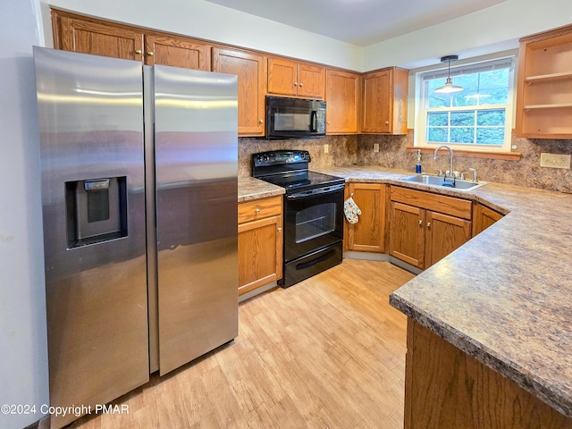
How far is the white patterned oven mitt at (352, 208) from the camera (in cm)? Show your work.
Endpoints: (344, 201), (358, 222)
Real size ≈ 26.4 cm
Size in pixels = √((358 - 344)² + (222 - 201)²) = 25 px
Focal length ≈ 310 px
Distance = focal length × real size / size in pixels = 310 × 26.4 / 25 = 327.4 cm
